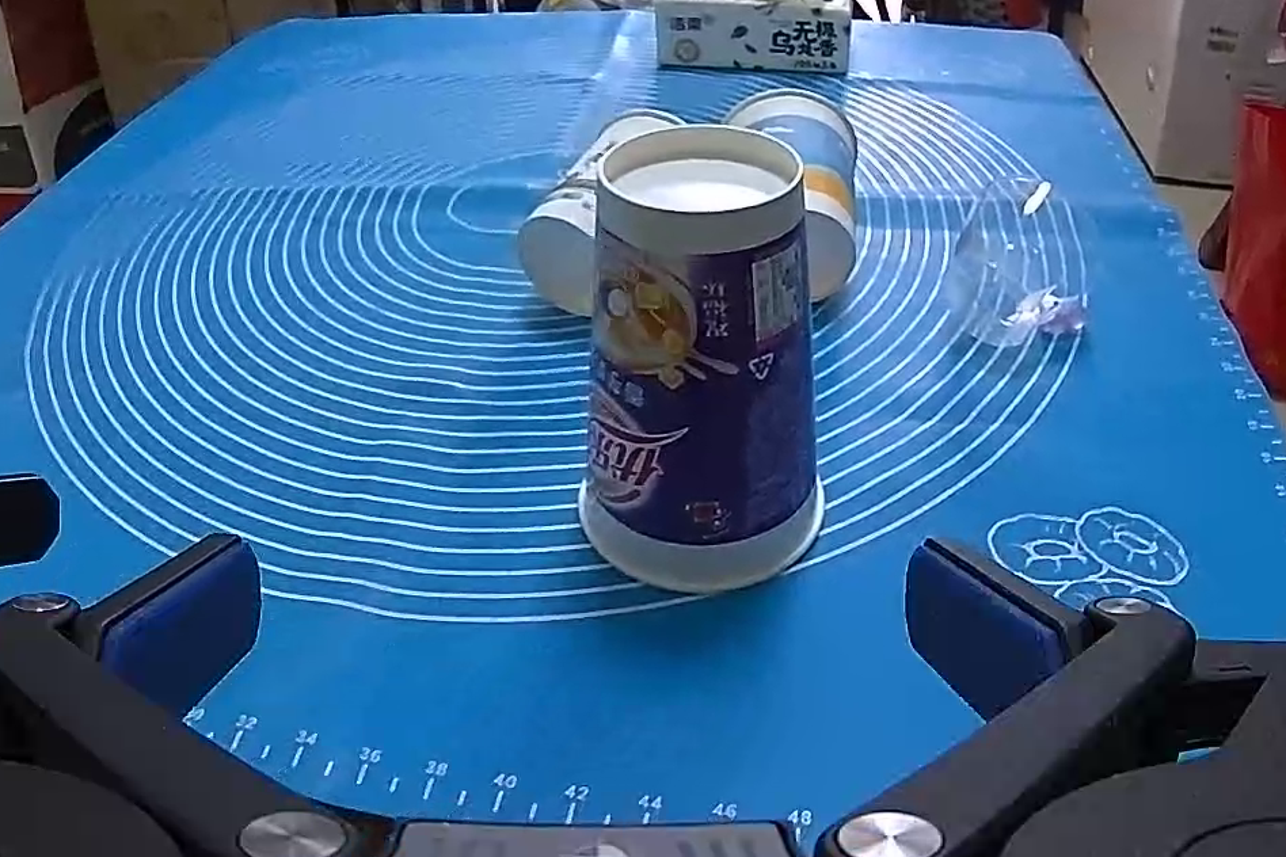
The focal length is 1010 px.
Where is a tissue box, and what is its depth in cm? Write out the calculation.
Position in the image: (739, 23)
Opposite edges: (655, 23), (849, 23)
Apparent span = 849 - 655 = 194 px
Physical span ≈ 12.9 cm
Distance = focal length * physical span / apparent span = 1010 * 12.9 / 194 = 67.2 cm
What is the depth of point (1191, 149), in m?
1.43
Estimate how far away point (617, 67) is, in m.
0.68
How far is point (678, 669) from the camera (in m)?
0.27
